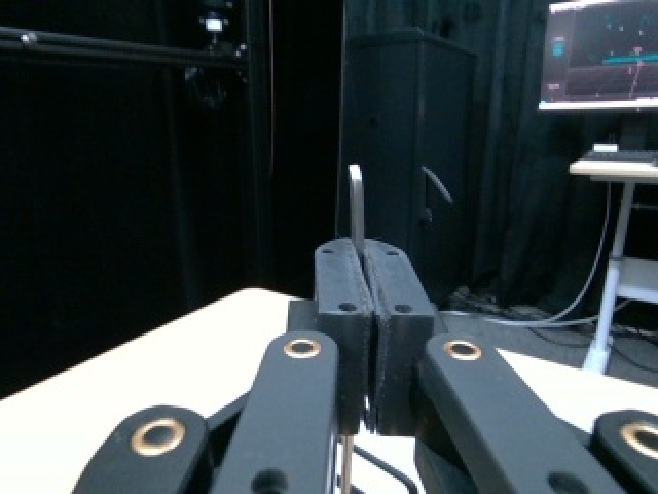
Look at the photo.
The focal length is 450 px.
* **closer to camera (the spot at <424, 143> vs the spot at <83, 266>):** the spot at <83, 266>
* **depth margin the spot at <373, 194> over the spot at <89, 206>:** 0.45 m
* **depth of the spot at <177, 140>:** 1.36 m
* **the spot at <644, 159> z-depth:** 1.32 m
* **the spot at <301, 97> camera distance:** 1.45 m
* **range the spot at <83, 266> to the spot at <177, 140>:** 0.46 m
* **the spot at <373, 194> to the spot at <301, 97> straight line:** 0.42 m
